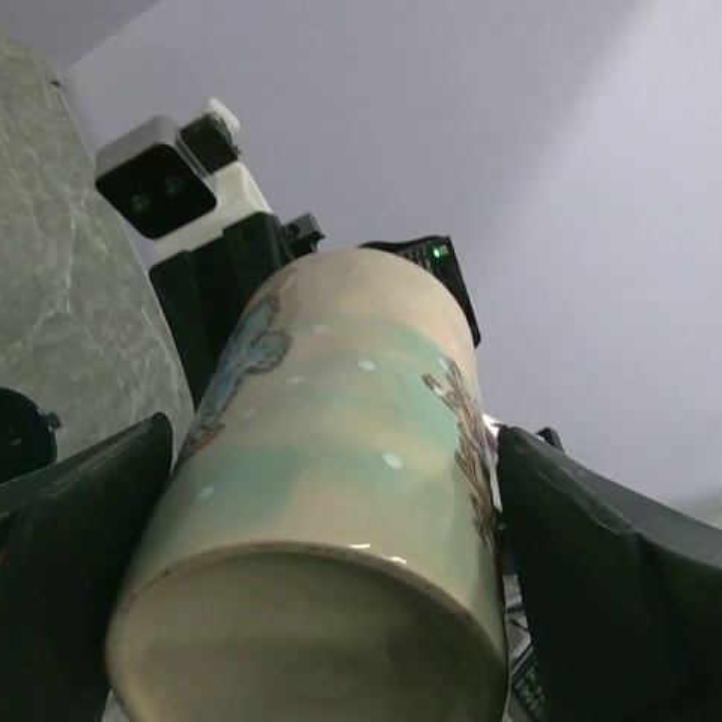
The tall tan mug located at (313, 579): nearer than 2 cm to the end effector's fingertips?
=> no
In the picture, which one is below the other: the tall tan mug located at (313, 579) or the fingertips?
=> the tall tan mug located at (313, 579)
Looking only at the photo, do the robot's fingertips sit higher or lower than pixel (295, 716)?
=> higher
